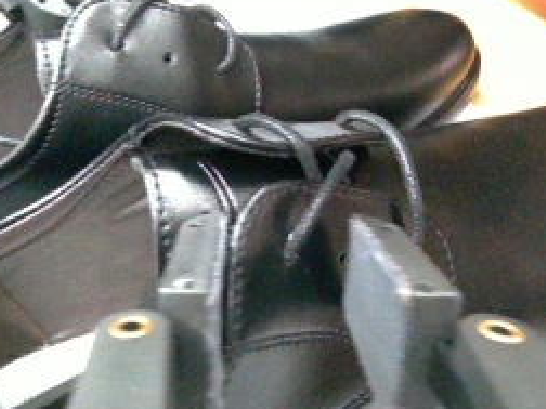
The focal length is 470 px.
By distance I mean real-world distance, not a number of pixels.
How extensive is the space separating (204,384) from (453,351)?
0.118 feet

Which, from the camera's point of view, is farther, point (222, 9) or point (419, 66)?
point (222, 9)

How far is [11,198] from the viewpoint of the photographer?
0.140m

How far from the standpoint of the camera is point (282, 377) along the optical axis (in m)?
0.095

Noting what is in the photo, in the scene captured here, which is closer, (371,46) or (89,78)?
(89,78)

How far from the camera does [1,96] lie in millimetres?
176

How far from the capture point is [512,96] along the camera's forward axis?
0.251m

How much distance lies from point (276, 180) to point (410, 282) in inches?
1.62

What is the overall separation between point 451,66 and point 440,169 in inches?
3.74

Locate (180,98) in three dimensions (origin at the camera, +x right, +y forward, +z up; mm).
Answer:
(-29, 149, 34)

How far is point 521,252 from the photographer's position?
0.132 metres

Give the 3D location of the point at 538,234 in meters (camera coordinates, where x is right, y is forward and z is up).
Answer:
(0.074, 0.137, -0.009)

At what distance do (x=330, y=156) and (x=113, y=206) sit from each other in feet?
0.204

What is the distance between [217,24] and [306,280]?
0.101m

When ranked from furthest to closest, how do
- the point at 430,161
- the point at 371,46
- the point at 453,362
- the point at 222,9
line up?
the point at 222,9, the point at 371,46, the point at 430,161, the point at 453,362

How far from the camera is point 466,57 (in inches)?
8.69

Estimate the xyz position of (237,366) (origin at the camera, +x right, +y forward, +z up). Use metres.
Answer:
(-0.007, 0.089, -0.031)

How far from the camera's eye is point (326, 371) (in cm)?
9.9

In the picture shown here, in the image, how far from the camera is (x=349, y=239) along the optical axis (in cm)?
10.6

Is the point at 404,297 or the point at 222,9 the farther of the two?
the point at 222,9

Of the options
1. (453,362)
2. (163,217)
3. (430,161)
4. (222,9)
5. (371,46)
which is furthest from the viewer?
(222,9)

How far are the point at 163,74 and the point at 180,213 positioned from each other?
63 mm

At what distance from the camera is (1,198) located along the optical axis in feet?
0.458
